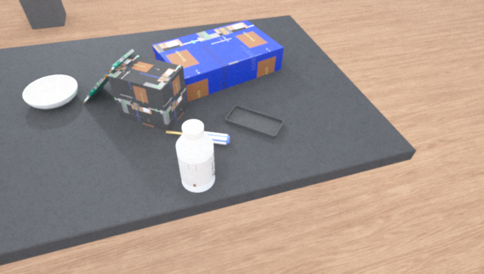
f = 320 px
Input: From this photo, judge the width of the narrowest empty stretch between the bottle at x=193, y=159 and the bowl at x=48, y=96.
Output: 29.5 cm.
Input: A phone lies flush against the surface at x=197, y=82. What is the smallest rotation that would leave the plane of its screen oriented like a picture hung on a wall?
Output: 0 degrees.
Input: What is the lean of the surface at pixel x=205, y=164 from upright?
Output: 0 degrees.
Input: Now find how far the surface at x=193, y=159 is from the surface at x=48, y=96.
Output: 40.7 cm.
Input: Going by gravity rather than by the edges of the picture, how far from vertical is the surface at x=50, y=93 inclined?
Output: 90 degrees.
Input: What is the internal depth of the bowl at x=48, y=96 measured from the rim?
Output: 2.1 cm.
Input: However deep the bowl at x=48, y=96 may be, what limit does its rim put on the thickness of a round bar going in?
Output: 9.5 cm.
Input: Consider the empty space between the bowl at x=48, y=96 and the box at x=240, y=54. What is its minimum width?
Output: 17.5 cm.
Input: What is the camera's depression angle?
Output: 45 degrees.
